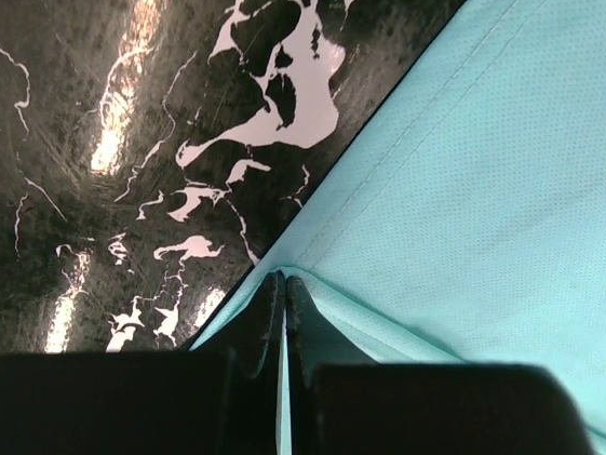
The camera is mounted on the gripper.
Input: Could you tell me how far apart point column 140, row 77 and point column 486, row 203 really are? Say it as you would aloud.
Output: one hundred twelve millimetres
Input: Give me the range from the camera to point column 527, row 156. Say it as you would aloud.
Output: one hundred thirty-one millimetres
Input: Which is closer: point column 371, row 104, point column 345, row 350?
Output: point column 345, row 350
